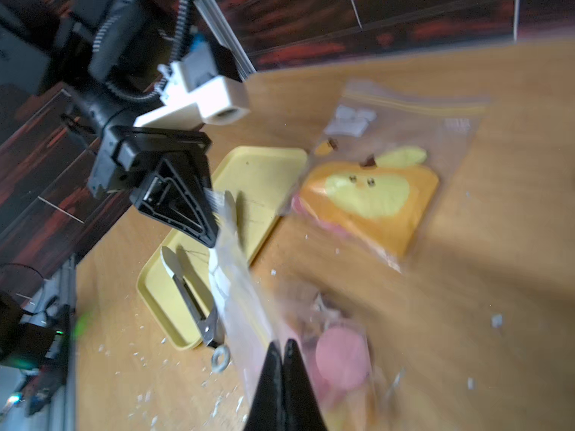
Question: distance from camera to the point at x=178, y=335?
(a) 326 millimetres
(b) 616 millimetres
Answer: (a)

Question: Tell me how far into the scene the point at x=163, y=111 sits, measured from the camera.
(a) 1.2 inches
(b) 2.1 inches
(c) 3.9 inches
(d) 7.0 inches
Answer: (d)

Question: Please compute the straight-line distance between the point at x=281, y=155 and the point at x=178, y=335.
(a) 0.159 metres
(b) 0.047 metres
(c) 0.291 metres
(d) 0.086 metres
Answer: (c)

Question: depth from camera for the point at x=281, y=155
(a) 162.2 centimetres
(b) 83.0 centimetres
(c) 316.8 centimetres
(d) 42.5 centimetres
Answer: (d)

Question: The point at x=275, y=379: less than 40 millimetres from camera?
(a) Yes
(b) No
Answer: (b)

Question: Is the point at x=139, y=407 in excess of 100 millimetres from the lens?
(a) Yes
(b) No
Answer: (a)

